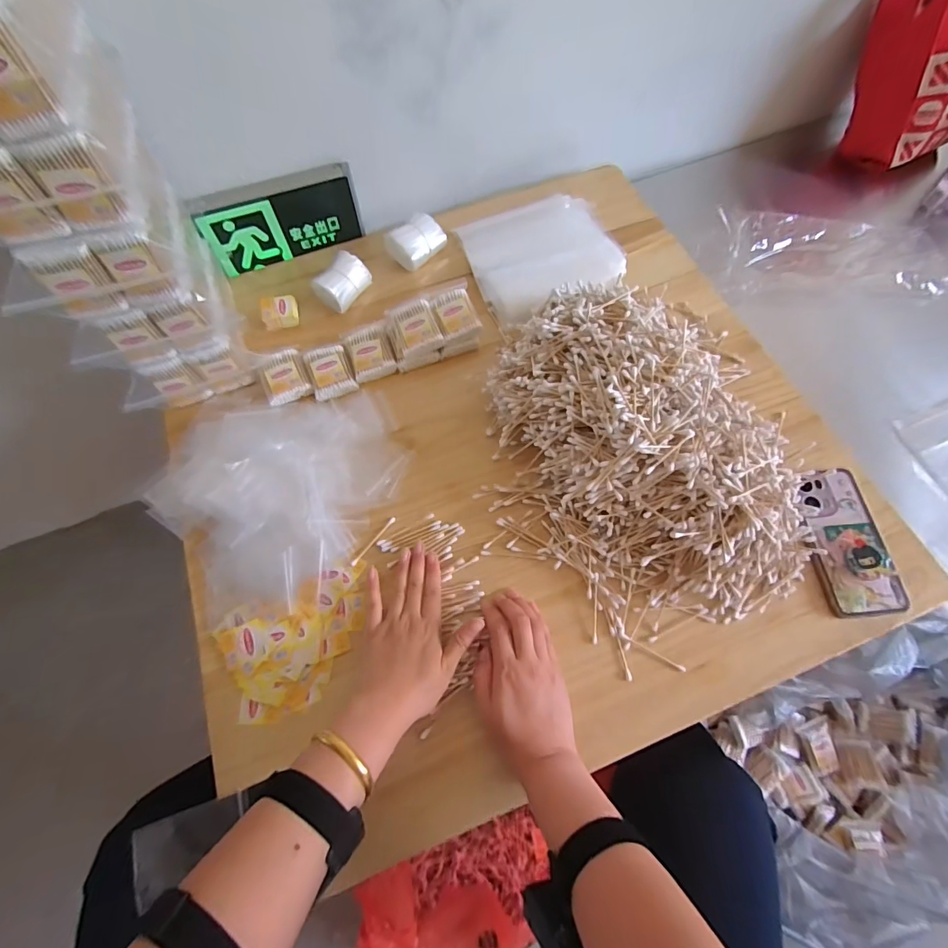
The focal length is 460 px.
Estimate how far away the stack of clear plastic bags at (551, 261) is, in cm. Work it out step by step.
Opposite edges: (484, 301), (617, 243)
Actual span: about 21.3 cm
Apparent span = sqrt((617 - 484)^2 + (301 - 243)^2) = 145 px
Distance = focal length * actual span / apparent span = 460 * 21.3 / 145 = 67.6 cm
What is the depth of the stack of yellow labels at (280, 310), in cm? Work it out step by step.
Opposite edges: (260, 312), (299, 312)
Actual span: about 5.4 cm
Apparent span = 299 - 260 = 39 px
Distance = focal length * actual span / apparent span = 460 * 5.4 / 39 = 63.7 cm
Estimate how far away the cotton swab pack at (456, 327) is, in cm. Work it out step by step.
Opposite edges: (450, 288), (465, 352)
Actual span: about 9.0 cm
Apparent span = sqrt((465 - 450)^2 + (352 - 288)^2) = 66 px
Distance = focal length * actual span / apparent span = 460 * 9.0 / 66 = 62.7 cm
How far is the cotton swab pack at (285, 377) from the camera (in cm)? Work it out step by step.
Opposite edges: (275, 352), (292, 402)
Actual span: about 6.9 cm
Apparent span = sqrt((292 - 275)^2 + (402 - 352)^2) = 53 px
Distance = focal length * actual span / apparent span = 460 * 6.9 / 53 = 59.9 cm
